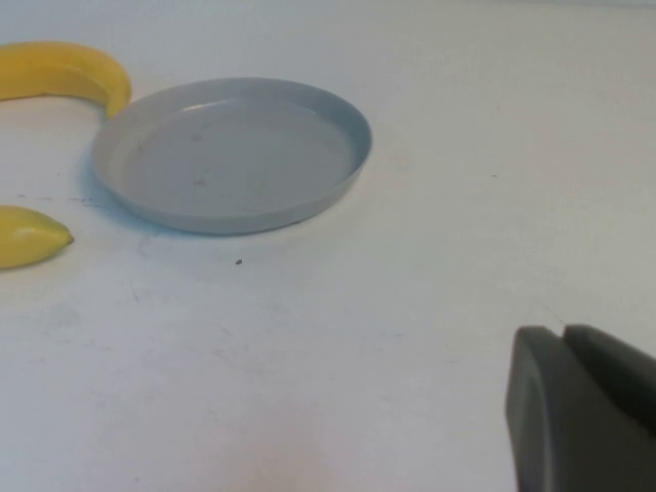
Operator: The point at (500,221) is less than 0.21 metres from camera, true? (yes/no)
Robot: No.
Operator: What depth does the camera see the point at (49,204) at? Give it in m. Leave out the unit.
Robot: 0.413
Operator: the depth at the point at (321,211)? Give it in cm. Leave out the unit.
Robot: 40.7
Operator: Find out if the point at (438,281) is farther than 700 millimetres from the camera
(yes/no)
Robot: No.
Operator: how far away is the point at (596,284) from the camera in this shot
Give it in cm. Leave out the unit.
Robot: 36.1
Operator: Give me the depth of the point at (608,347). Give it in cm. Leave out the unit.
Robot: 10.4
